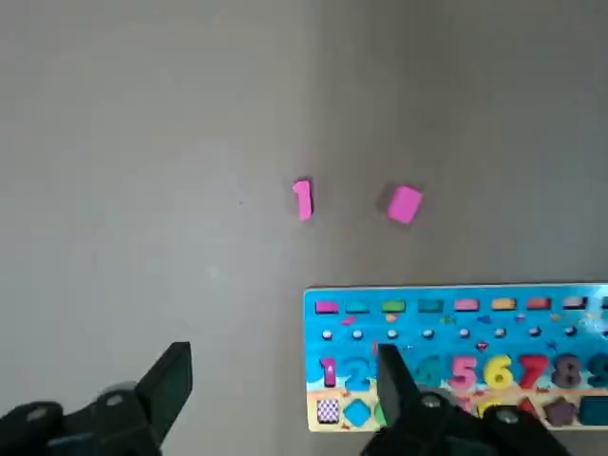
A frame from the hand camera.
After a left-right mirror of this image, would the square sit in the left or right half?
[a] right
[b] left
[b] left
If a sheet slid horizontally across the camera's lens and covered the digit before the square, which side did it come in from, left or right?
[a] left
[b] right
[a] left
